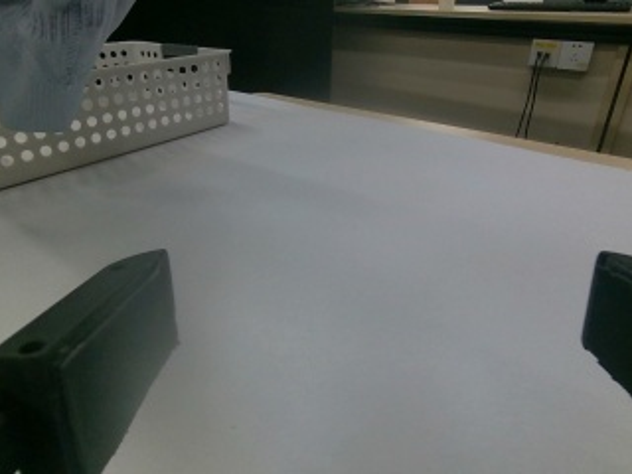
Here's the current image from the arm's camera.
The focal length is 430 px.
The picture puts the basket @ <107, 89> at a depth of 40.3 centimetres.
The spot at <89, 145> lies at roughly 41.0 centimetres from the camera.
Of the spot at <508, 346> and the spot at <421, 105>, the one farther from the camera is the spot at <421, 105>.
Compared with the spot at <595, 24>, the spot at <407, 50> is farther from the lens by 37.8 centimetres.
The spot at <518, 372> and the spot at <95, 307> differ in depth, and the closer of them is the spot at <95, 307>.
